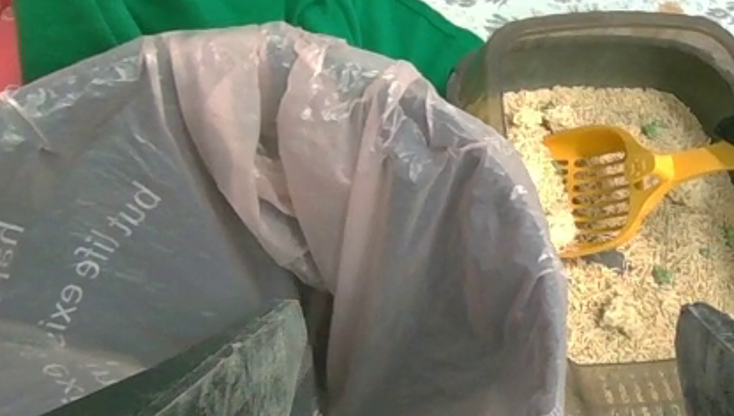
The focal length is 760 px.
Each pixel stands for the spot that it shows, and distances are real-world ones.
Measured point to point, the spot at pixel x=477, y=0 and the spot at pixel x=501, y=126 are 25.2 cm apart.
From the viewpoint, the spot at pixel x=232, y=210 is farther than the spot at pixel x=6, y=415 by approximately 9.4 cm.
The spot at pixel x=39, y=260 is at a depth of 33.7 cm.
